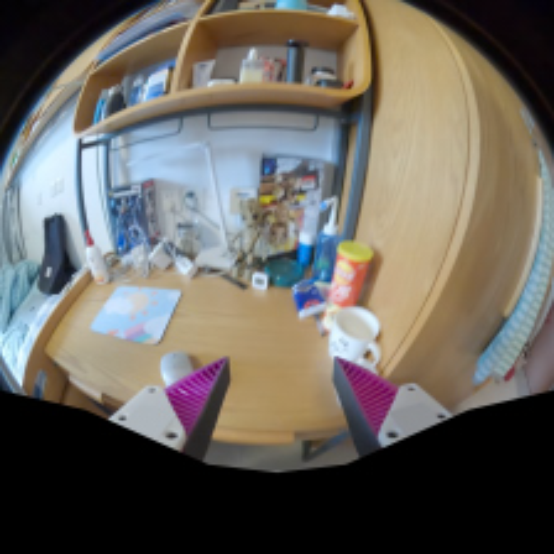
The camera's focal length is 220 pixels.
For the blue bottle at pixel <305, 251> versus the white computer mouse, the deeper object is the blue bottle.
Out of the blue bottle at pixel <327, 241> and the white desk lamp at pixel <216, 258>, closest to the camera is the blue bottle.
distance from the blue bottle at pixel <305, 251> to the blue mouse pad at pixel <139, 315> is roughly 53.3 cm
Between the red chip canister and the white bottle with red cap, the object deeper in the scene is the white bottle with red cap.
